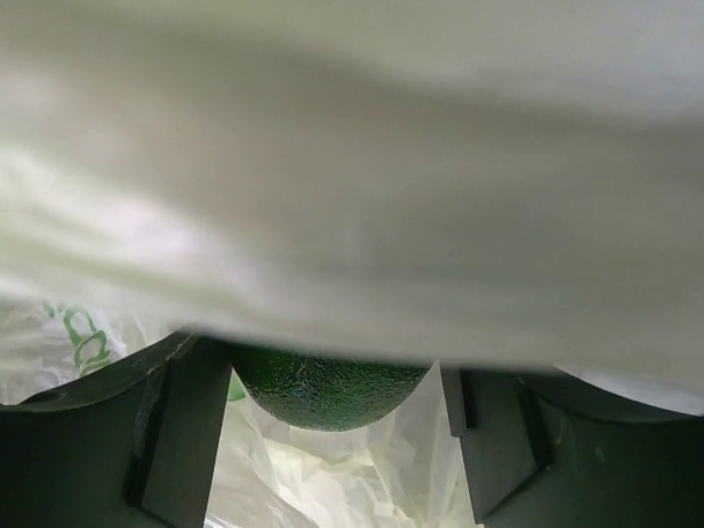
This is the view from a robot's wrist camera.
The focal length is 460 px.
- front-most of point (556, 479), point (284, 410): Point (556, 479)
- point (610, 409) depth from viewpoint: 7.0cm
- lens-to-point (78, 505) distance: 6.4cm
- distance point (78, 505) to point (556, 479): 7.3cm
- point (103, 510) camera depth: 7.1cm
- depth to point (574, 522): 6.7cm
